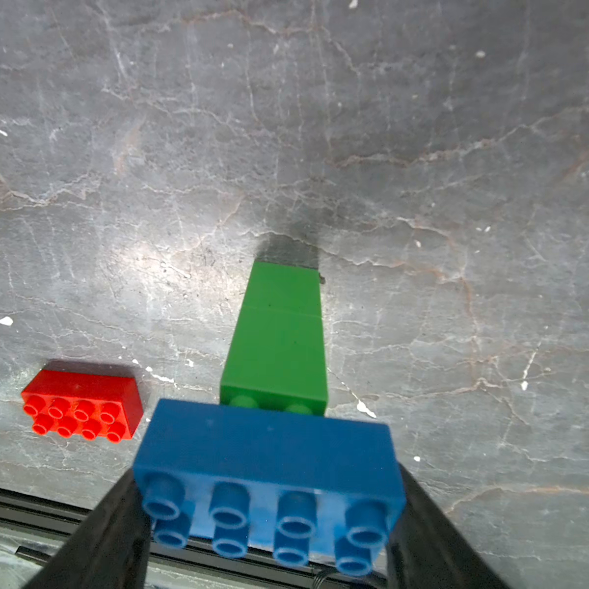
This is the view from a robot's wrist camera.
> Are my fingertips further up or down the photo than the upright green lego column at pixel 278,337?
Down
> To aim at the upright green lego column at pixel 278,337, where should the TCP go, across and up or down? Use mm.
4 mm to the right / 24 mm up
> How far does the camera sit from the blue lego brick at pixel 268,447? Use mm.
About 81 mm
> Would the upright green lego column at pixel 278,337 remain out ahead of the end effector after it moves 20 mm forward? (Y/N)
Y
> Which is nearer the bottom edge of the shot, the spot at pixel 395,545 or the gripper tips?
The spot at pixel 395,545
